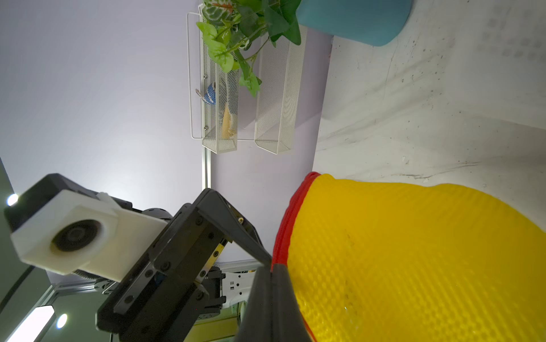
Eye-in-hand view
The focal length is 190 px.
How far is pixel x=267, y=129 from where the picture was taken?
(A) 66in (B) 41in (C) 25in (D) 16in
(C) 25in
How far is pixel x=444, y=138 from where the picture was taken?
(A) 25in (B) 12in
(B) 12in
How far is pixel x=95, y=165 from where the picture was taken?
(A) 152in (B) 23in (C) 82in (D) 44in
(B) 23in
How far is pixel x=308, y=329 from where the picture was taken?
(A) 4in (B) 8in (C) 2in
(A) 4in
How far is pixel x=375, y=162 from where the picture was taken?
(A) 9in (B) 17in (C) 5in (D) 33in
(B) 17in
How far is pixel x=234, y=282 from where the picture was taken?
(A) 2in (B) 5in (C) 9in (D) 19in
(D) 19in
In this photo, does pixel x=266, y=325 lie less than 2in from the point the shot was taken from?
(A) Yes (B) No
(B) No
